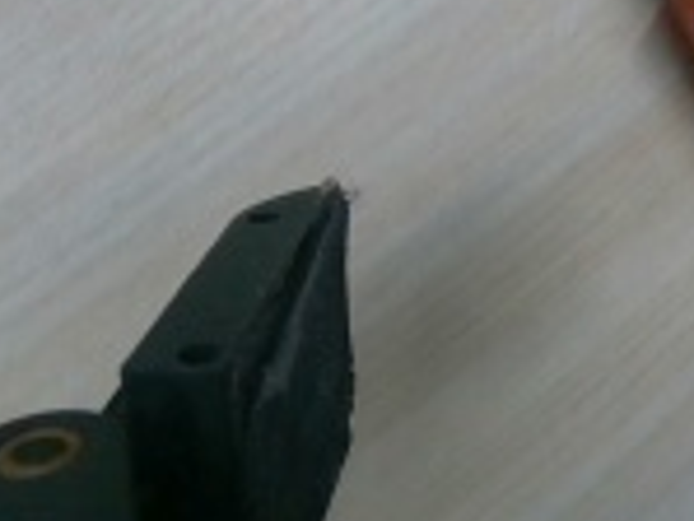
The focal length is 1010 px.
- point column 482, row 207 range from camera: 13.8 cm.
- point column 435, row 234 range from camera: 13.7 cm.
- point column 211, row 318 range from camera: 7.8 cm.
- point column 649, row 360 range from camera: 13.8 cm.
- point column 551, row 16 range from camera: 13.9 cm.
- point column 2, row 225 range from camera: 13.5 cm.
